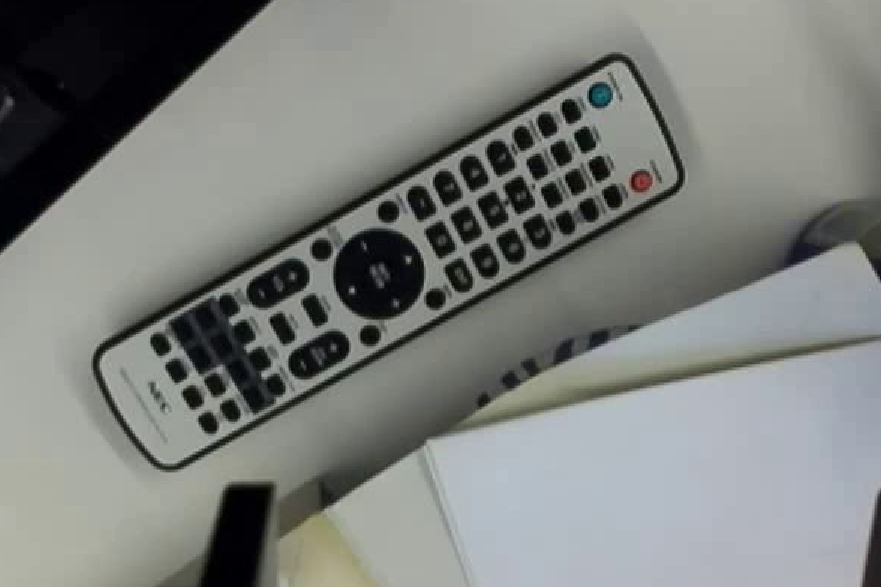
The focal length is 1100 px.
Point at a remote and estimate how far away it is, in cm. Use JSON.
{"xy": [388, 261], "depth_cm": 37.6}
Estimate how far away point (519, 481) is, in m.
0.346
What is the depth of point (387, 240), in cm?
37.4
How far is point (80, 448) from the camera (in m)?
0.393
